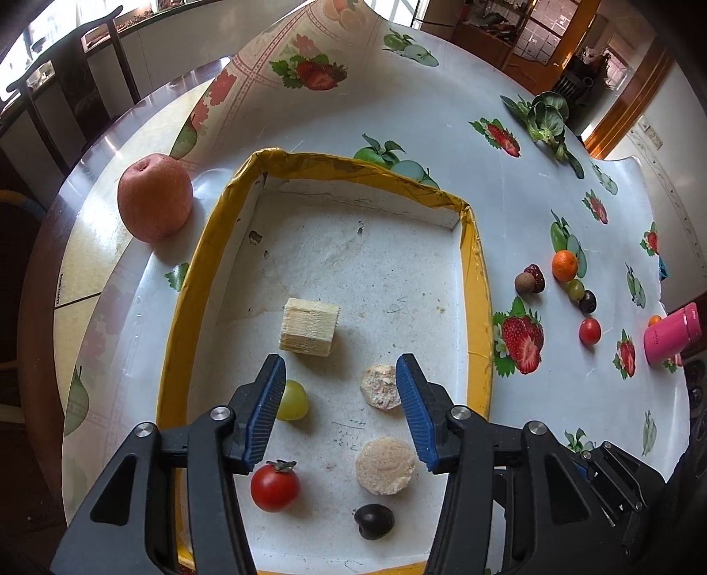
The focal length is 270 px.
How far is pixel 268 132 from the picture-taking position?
9.29 inches

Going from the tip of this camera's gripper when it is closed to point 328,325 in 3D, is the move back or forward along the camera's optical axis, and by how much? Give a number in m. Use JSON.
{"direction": "forward", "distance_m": 0.027}

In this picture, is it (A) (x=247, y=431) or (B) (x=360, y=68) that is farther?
(B) (x=360, y=68)

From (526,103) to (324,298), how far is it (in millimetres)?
509

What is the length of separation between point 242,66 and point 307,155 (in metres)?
0.155

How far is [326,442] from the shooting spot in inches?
6.18

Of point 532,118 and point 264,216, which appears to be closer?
point 264,216

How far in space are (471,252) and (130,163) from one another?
1.407 feet

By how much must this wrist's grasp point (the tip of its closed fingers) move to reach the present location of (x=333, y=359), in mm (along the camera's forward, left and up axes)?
(49, 4, -12)

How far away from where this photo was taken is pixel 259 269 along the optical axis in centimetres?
19.4

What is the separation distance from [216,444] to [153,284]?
0.571 feet

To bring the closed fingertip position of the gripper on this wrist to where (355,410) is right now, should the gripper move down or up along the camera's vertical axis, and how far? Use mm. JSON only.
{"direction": "down", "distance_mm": 45}

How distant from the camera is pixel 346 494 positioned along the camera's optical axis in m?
0.143

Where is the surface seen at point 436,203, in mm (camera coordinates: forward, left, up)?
(213, -82, 73)

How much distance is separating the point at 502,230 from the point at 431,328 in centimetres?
14.4

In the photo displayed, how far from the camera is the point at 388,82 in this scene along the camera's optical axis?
262mm

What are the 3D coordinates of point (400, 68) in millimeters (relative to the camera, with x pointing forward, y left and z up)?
(270, -81, 297)

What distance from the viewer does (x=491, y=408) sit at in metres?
0.180

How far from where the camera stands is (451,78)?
0.284m

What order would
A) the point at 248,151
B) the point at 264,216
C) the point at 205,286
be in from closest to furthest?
1. the point at 205,286
2. the point at 264,216
3. the point at 248,151

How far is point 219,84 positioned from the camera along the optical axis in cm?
19.4

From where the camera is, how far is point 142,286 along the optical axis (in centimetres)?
18.1

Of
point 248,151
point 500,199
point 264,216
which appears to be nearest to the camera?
point 264,216

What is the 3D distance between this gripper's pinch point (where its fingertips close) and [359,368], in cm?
5.4

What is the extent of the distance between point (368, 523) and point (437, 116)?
0.389 m

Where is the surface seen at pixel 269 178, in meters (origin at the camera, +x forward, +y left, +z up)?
(0.201, 0.056, 0.090)

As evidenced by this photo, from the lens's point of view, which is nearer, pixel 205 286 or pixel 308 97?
pixel 205 286
